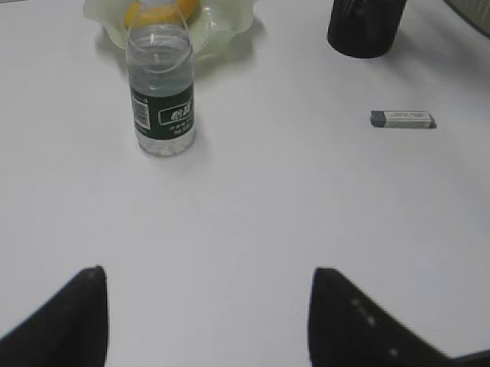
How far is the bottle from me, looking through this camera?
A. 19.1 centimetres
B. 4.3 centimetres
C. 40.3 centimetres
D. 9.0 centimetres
C
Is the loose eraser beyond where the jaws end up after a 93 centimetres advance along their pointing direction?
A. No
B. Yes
A
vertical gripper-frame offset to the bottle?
up by 0.9 centimetres
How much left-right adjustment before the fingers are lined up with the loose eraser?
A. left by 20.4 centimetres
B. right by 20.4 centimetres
B
